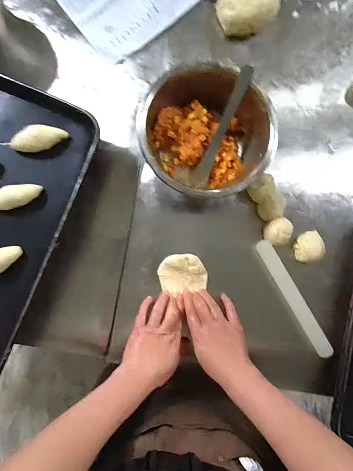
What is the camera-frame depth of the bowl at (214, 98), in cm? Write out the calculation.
Edges: (136, 130), (277, 130)
Actual size across the view ≈ 23.3 cm
Apparent size = 277 - 136 = 141 px
Focal length ≈ 290 px
Distance from the camera = focal length × actual size / apparent size = 290 × 23.3 / 141 = 47.9 cm
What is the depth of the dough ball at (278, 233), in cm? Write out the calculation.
Edges: (262, 231), (293, 231)
Actual size across the view ≈ 5.3 cm
Apparent size = 293 - 262 = 31 px
Distance from the camera = focal length × actual size / apparent size = 290 × 5.3 / 31 = 49.6 cm
